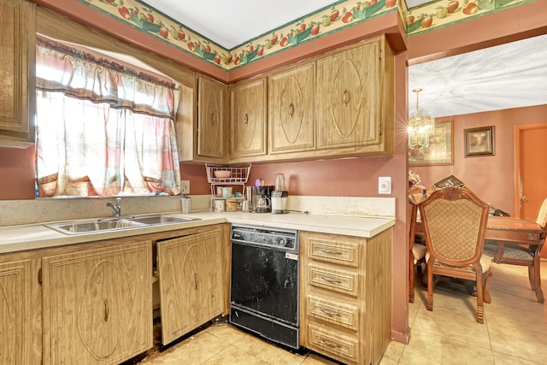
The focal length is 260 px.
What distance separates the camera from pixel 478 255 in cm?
229

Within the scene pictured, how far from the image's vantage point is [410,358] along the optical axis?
1712mm

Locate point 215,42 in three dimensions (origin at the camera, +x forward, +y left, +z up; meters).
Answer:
(2.52, 0.55, 1.34)

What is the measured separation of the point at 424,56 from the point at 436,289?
2389 mm

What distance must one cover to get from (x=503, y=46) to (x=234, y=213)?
2.94m

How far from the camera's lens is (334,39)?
1.93 metres

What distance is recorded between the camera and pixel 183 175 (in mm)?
2533

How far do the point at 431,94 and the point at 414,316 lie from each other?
299 centimetres

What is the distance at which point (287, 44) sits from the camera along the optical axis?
222 cm

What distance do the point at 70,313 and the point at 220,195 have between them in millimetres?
1588

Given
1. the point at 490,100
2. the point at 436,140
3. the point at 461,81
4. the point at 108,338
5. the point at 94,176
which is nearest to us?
the point at 108,338

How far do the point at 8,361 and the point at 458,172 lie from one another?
5.79 meters

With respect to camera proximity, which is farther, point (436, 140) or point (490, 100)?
point (436, 140)

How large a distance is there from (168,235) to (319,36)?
1825 mm

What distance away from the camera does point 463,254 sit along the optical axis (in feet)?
7.70

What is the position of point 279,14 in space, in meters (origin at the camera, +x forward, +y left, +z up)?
(2.11, -0.04, 1.35)

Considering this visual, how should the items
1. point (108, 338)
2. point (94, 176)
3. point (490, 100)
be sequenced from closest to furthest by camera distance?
point (108, 338)
point (94, 176)
point (490, 100)

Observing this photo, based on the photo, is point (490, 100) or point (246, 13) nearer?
point (246, 13)

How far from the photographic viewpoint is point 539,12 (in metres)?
1.54

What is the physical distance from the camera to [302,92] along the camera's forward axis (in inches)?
83.7

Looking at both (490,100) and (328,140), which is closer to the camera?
(328,140)

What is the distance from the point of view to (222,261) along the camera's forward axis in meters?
2.09

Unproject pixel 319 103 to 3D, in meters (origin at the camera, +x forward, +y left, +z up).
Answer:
(2.03, -0.35, 0.60)
